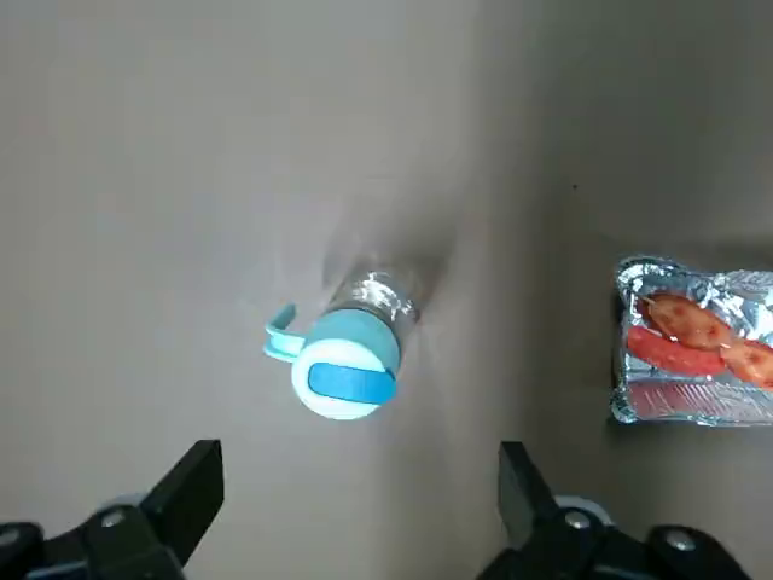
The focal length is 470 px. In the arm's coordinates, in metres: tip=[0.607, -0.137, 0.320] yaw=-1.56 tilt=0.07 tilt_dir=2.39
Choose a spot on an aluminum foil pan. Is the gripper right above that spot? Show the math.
Aluminum foil pan: at (695, 358)
Going straight down, the gripper lands at: (395, 317)
Error right in the image ~ 0.288 m
Error up in the image ~ -0.065 m
Image right, in the arm's axes = (cos(yaw), sin(yaw)) = (cos(-1.56), sin(-1.56)) = (0.011, -1.000)
Image up, in the arm's axes = (-sin(yaw), cos(yaw)) = (1.000, 0.011)
Move = error right * image right + error up * image up = 0.288 * (0.011, -1.000) + (-0.065) * (1.000, 0.011) = (-0.062, -0.289) m
Target = tip + move = (0.607, -0.137) + (-0.062, -0.289) = (0.545, -0.426) m
Distance to move = sqrt((-0.062)**2 + (-0.289)**2) = 0.296 m
Lined up (within 0.02 m)? 0.296 >= 0.02, so no
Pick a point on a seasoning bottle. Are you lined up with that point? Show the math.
Seasoning bottle: at (352, 358)
Going straight down, the gripper lands at: (395, 317)
Error right in the image ~ -0.022 m
Error up in the image ~ -0.009 m
Image right, in the arm's axes = (cos(yaw), sin(yaw)) = (cos(-1.56), sin(-1.56)) = (0.011, -1.000)
Image up, in the arm's axes = (-sin(yaw), cos(yaw)) = (1.000, 0.011)
Move = error right * image right + error up * image up = -0.022 * (0.011, -1.000) + (-0.009) * (1.000, 0.011) = (-0.009, 0.022) m
Target = tip + move = (0.607, -0.137) + (-0.009, 0.022) = (0.598, -0.115) m
Distance to move = sqrt((-0.009)**2 + 0.022**2) = 0.024 m
Lined up (within 0.02 m)? 0.024 >= 0.02, so no
